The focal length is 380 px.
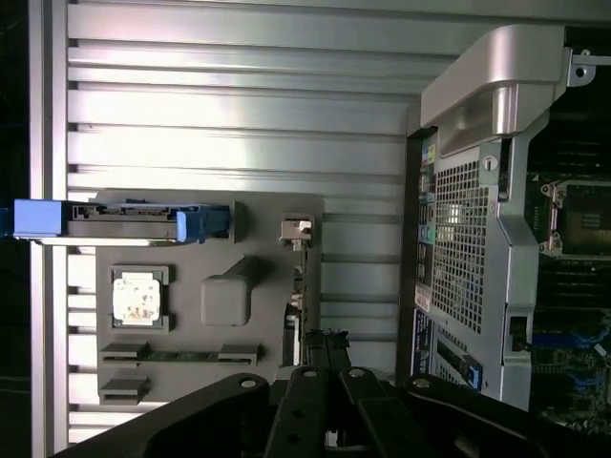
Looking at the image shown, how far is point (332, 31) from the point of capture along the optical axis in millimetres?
359

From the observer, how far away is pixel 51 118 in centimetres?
36.5

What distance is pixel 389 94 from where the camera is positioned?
0.363 metres

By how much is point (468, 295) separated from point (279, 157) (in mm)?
211

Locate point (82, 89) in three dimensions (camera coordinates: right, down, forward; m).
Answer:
(-0.218, -0.142, 0.365)

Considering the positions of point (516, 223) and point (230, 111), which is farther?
point (230, 111)

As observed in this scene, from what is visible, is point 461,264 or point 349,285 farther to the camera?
point 349,285

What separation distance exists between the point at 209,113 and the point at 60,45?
160mm

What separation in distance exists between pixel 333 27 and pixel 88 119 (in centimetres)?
25.5

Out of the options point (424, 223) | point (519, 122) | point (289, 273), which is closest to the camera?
point (519, 122)

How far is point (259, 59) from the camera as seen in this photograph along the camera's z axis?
1.184ft

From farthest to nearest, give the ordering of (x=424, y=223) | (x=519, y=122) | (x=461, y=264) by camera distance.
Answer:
(x=424, y=223)
(x=461, y=264)
(x=519, y=122)

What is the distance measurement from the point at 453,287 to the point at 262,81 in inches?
10.06

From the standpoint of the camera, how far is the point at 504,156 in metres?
0.221

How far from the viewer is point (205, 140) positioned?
36.5 cm

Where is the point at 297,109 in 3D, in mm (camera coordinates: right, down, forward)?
(-7, -121, 364)

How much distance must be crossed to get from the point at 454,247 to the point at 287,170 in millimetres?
171

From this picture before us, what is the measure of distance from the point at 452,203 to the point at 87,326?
36.3cm

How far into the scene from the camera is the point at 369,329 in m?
0.376

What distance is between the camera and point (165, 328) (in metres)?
0.355

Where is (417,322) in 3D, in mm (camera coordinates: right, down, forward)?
(110, 86, 363)

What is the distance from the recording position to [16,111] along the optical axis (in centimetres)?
116.7

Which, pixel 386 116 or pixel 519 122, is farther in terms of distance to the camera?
pixel 386 116
